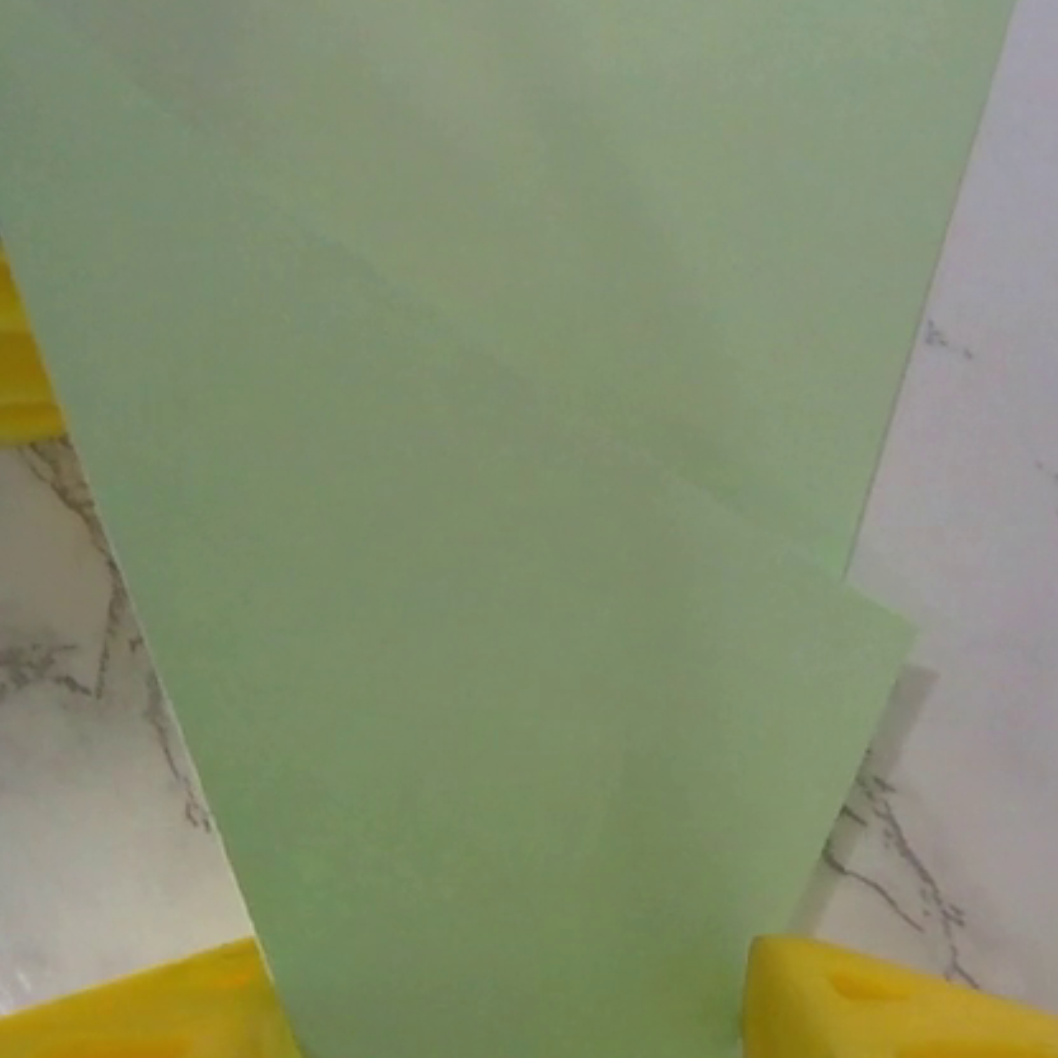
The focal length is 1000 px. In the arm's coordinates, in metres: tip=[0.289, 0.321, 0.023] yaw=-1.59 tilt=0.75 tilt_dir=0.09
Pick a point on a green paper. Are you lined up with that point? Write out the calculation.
Green paper: at (525, 713)
Spot straight below the gripper: (547, 980)
Gap right in the image ~ -0.001 m
Gap up in the image ~ 0.025 m
Image right, in the arm's axes = (cos(yaw), sin(yaw)) = (cos(-1.59), sin(-1.59)) = (-0.019, -1.000)
Image up, in the arm's axes = (-sin(yaw), cos(yaw)) = (1.000, -0.019)
Move = gap right * image right + gap up * image up = -0.001 * (-0.019, -1.000) + 0.025 * (1.000, -0.019) = (0.025, 0.001) m
Target = tip + move = (0.289, 0.321) + (0.025, 0.001) = (0.314, 0.322) m
Length of the move = sqrt(0.025**2 + 0.001**2) = 0.025 m
Lined up (within 0.02 m)? 0.025 >= 0.02, so no
